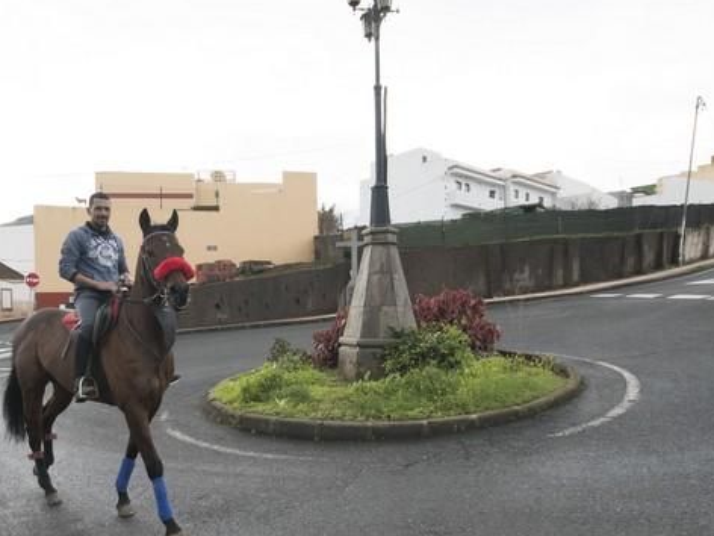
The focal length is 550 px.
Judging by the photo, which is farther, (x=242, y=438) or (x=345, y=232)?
(x=345, y=232)

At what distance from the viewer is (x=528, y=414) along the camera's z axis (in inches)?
271

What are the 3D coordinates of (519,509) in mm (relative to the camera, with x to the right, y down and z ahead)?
(1224, 1839, 4245)

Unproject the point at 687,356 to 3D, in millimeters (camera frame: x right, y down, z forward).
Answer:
(5513, 1508, 9797)

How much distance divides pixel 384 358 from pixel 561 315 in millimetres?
9769

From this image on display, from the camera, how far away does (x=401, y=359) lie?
812cm

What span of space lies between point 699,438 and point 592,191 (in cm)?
6689

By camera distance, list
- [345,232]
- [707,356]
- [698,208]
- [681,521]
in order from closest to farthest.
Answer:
[681,521]
[707,356]
[698,208]
[345,232]

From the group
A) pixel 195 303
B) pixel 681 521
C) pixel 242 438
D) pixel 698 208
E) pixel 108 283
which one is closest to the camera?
pixel 681 521

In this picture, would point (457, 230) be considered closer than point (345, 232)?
Yes

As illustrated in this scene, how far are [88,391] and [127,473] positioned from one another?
0.75 metres

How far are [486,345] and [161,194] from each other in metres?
37.5

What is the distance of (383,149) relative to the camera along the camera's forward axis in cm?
923

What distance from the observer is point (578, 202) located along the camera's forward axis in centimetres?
6098

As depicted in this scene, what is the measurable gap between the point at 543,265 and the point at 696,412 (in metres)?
18.8

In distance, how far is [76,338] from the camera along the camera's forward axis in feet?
14.8

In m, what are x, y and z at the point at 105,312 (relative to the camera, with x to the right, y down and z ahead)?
(-2.15, 0.38, 4.47)

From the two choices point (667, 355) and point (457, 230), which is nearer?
point (667, 355)

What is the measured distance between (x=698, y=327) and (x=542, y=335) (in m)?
3.05

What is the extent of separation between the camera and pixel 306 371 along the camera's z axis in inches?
345

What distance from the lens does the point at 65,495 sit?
15.5ft

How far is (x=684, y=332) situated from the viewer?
12044 mm

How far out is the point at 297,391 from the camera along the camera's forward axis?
7.54 m
